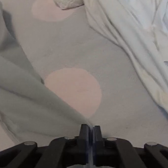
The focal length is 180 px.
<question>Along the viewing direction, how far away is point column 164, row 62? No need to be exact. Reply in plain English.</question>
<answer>Approximately 8 inches.</answer>
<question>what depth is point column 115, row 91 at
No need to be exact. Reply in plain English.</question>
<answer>Depth: 8 inches.</answer>
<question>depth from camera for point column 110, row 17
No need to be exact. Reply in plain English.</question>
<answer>Approximately 9 inches.</answer>
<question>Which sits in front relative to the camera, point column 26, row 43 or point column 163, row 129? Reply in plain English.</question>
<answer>It looks like point column 163, row 129 is nearer.</answer>
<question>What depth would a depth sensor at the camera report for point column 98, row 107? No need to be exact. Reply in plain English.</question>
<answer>About 8 inches.</answer>
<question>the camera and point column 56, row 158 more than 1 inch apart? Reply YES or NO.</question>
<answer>YES</answer>
